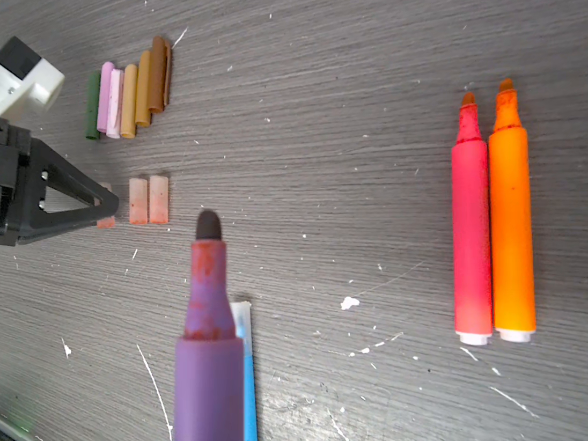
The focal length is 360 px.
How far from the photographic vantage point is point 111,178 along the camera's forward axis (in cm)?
32.2

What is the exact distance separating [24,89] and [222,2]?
6.57 inches

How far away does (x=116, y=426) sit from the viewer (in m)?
0.293

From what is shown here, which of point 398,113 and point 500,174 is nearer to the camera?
point 500,174

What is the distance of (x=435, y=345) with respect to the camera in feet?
0.730

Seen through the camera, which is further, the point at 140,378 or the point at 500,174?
the point at 140,378

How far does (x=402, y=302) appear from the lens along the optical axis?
0.756 feet

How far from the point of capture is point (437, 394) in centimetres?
21.9

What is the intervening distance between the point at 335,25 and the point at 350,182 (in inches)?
3.88

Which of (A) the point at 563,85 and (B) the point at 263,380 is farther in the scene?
(B) the point at 263,380

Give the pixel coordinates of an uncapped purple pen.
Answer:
(209, 377)

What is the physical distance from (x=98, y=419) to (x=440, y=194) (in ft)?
1.100

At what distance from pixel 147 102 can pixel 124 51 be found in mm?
74

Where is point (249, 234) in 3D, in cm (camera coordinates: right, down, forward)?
(-3.6, 1.0, 26.8)

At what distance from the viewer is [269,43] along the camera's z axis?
0.278m

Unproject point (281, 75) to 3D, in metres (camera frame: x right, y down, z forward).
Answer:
(-0.012, -0.095, 0.272)

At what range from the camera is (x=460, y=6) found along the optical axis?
0.239 metres

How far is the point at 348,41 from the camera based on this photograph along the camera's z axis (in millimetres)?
259
